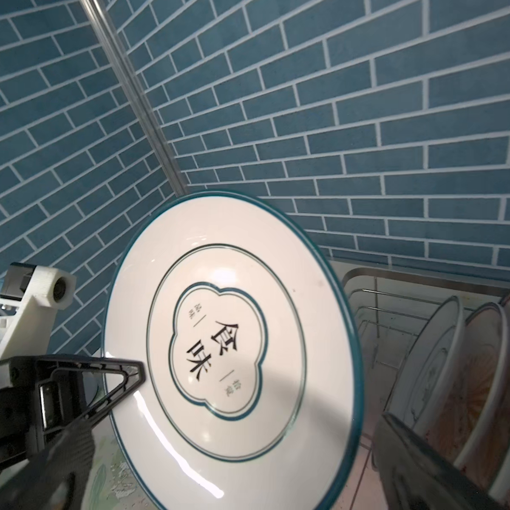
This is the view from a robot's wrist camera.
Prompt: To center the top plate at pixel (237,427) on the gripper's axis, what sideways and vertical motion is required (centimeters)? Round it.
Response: Move 1 cm right and 7 cm down.

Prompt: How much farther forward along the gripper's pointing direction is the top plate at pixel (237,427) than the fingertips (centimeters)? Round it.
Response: The top plate at pixel (237,427): 5 cm.

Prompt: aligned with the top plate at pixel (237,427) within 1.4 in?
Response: no

